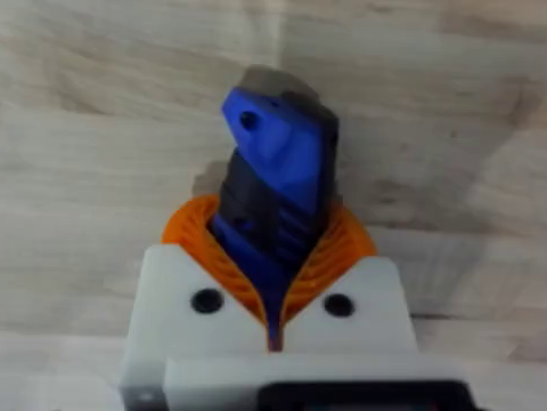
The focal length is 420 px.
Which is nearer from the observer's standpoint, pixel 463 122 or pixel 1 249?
pixel 463 122

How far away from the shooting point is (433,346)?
24.9cm

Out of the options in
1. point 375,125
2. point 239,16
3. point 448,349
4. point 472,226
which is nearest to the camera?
point 239,16

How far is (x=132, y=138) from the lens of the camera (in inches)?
7.30

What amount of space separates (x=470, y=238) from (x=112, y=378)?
0.736 feet

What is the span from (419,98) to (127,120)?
5.01 inches

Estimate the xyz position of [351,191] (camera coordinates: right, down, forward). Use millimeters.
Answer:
(37, -7, 200)

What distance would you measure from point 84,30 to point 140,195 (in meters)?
0.07

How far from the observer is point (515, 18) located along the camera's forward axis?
6.51 inches

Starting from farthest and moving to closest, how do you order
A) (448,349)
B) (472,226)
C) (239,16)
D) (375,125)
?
(448,349) → (472,226) → (375,125) → (239,16)

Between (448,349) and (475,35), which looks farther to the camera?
(448,349)

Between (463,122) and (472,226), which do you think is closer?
(463,122)

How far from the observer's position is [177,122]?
0.598 feet

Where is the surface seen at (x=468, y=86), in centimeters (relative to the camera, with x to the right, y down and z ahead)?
(8.3, -5.1, 17.7)

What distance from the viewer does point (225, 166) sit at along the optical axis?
0.630ft

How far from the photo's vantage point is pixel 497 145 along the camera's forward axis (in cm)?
19.0

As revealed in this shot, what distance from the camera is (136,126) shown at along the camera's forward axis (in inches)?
7.20

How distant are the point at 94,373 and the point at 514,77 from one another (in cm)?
27.6

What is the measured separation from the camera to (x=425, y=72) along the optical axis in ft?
0.57

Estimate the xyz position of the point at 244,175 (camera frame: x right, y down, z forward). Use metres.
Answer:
(-0.012, -0.012, 0.167)

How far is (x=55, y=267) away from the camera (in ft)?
0.72

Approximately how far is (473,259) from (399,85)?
0.10 meters
